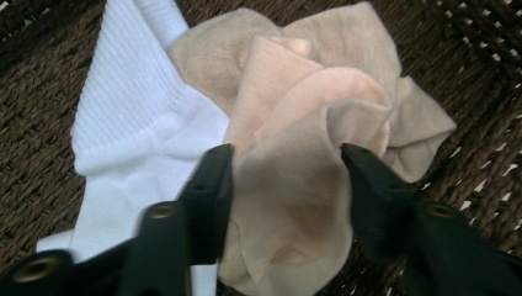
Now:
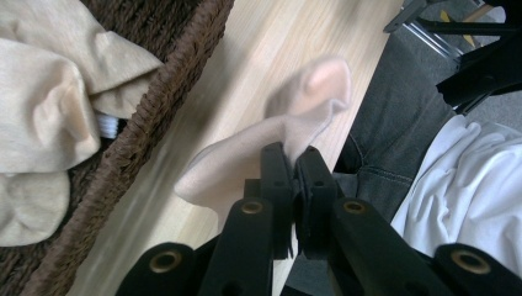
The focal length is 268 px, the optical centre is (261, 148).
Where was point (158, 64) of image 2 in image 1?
[454, 126]
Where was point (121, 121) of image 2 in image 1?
hidden
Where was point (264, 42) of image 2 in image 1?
out of view
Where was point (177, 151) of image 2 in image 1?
hidden
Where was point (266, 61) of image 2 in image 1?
out of view
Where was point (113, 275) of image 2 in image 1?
out of view
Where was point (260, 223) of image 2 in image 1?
on the gripper
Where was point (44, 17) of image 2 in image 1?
[356, 53]
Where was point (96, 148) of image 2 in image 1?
hidden
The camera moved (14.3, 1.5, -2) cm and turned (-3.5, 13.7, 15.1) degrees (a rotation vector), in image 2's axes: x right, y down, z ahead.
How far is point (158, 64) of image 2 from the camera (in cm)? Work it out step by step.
Match in image 1: (454, 126)
Lens distortion: small
With the camera's turn undone = (454, 126) rotated by (3.5, -13.7, -15.1) degrees = (359, 77)
Shift in x = 359 − 158 = 201 px
Pixels from centre = 359 − 261 = 98 px
Depth = (focal length × move right − pixels from centre × move ahead) ÷ shift = (268 × 14.3 − 98 × (-2)) ÷ 201 = (3832.4 − (-196)) ÷ 201 = 4028.4 ÷ 201 = 20.0 cm
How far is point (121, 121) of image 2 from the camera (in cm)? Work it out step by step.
Match in image 1: hidden, so can't triangulate
Estimated depth ≈ 20.5 cm
